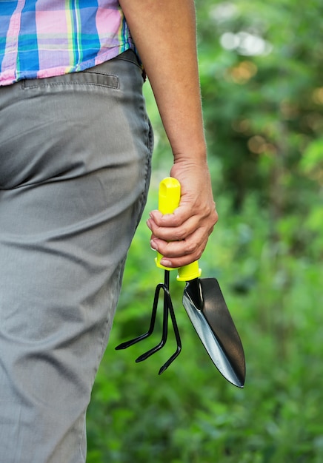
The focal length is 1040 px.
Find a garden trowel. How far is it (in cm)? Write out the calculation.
Pixel: (206, 304)
Endpoints: (160, 184), (238, 387)
Apparent size = sqrt((238 - 160)^2 + (387 - 184)^2) = 217 px
Actual size: about 29.0 cm
Distance from the camera = focal length * actual size / apparent size = 1040 * 29.0 / 217 = 139.0 cm
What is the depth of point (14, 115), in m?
1.24
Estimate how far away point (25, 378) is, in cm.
118.9
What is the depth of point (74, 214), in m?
1.25
